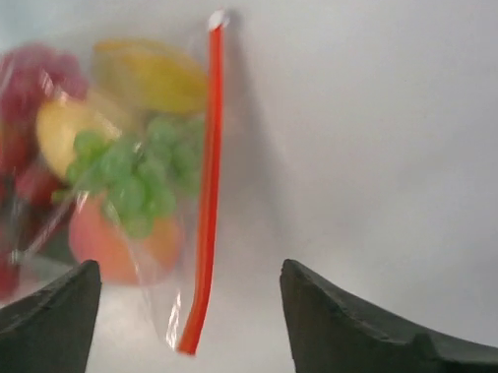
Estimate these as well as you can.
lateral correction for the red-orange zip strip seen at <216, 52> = right
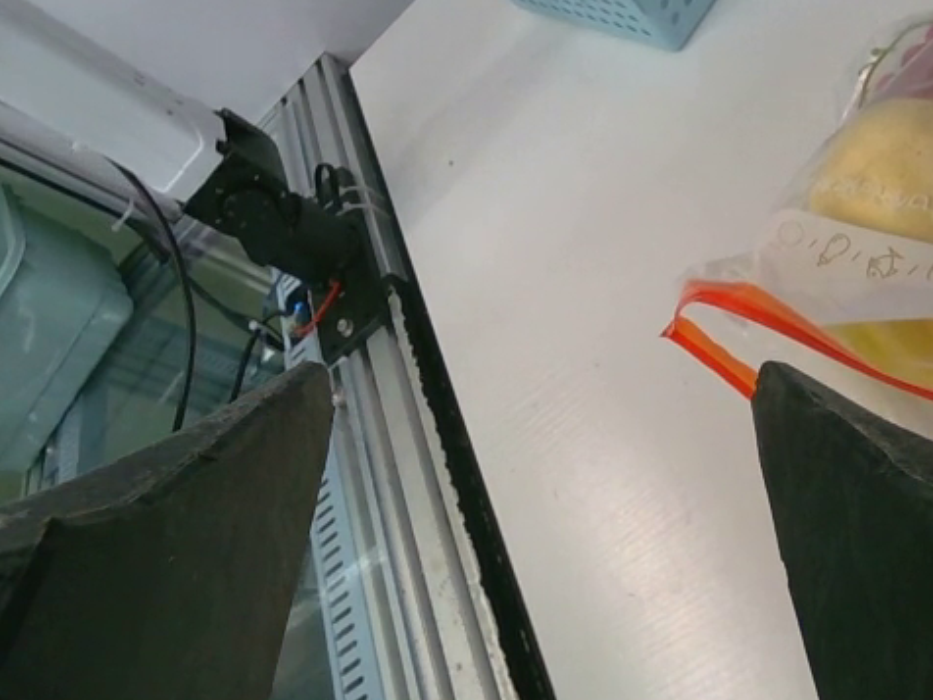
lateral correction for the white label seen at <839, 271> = right
